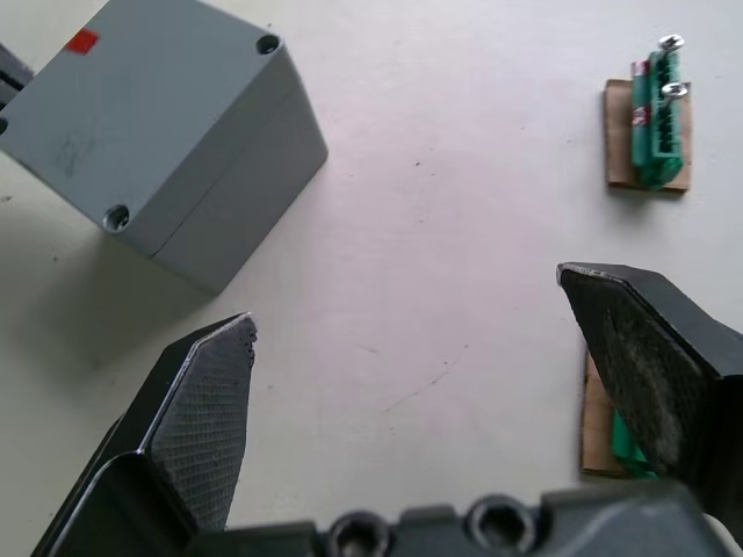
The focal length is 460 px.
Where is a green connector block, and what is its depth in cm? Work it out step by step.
Pixel: (656, 122)
Endpoints: (657, 52), (657, 188)
Span in pixels = 188 - 52 = 136 px
Physical span ≈ 5.0 cm
Distance from the camera = focal length * physical span / span in pixels = 460 * 5.0 / 136 = 16.9 cm
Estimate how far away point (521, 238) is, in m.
0.171
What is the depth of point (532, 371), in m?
0.156
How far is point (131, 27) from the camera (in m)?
0.144
